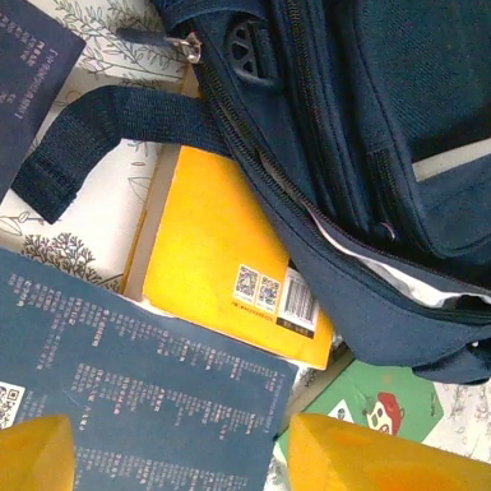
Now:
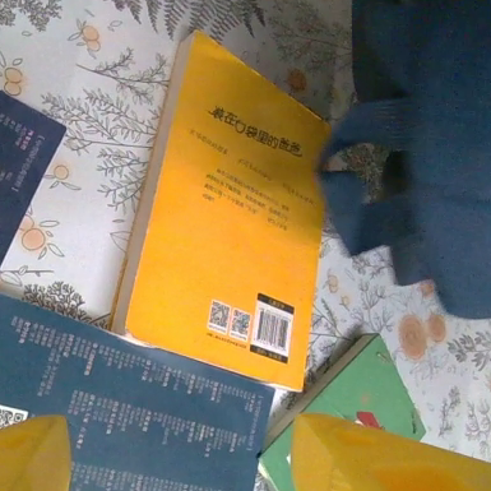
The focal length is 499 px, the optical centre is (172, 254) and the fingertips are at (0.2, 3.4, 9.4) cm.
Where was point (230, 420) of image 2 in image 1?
[248, 399]
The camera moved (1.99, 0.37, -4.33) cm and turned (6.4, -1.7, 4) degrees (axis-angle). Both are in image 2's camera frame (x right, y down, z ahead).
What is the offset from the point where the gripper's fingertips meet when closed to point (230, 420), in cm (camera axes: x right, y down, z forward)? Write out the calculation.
Same point in image 1: (248, 399)
Lens distortion: small
Without the rotation = (248, 399) rotated by (-6.4, 1.7, -4) degrees = (279, 456)
Parallax in x = 279 - 230 = 49 px
Pixels from centre = 279 - 172 = 107 px
Depth = (focal length * move right - pixels from centre * move ahead) / parallax = (499 * 1.99 - 107 * (-4.33)) / 49 = (993.01 - (-463.31)) / 49 = 1456.32 / 49 = 29.7 cm
Right of the camera = (x - centre x) * depth / focal length = (230 - 172) * 29.7 / 499 = 3.5 cm
Down from the camera = (y - centre y) * depth / focal length = (420 - 254) * 29.7 / 499 = 9.9 cm
Offset = (right, down, depth) - fingertips = (3.5, 9.9, 29.7) - (0.2, 3.4, 9.4) = (3.3, 6.5, 20.3) cm
If I closed now, would that point be between the fingertips? no
